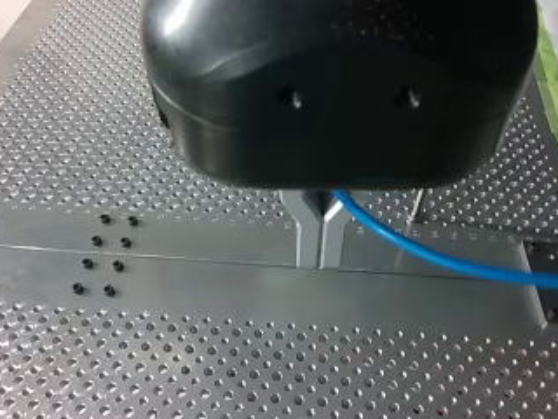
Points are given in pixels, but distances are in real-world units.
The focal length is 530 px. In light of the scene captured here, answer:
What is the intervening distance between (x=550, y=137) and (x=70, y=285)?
23.60 inches

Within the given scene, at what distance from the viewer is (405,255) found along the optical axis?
21.68 inches

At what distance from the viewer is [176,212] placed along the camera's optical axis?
0.586 metres

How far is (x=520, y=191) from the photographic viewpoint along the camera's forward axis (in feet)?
2.023

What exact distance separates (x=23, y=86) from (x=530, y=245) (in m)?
0.670

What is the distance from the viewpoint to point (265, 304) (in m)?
0.507

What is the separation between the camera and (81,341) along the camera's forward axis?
481mm

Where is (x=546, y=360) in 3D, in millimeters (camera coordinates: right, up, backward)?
(240, -136, -473)

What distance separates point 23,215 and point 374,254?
379 mm

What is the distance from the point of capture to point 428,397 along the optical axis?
450 mm

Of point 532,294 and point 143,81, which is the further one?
point 143,81

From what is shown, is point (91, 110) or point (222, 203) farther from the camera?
point (91, 110)

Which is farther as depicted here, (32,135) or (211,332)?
(32,135)

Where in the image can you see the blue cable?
(464, 261)

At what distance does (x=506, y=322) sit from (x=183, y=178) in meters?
0.377

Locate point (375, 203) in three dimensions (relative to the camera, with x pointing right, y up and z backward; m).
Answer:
(0.110, 0.007, -0.600)

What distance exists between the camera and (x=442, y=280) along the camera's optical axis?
53.0 centimetres

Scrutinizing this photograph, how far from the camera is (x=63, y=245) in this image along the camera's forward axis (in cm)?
55.1
